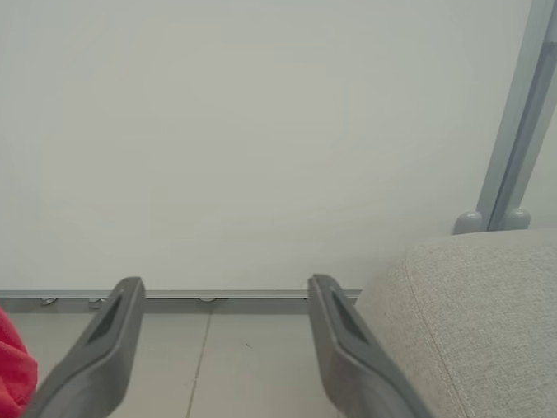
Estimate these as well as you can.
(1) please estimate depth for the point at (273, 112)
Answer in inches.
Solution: 24.5in
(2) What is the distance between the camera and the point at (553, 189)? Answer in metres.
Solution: 0.705m
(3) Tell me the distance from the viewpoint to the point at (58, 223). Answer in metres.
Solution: 0.687m
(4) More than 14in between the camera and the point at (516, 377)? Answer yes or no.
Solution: no
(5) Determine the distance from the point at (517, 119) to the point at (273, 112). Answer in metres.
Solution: 0.355m
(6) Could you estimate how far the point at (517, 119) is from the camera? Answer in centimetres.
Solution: 65.1cm
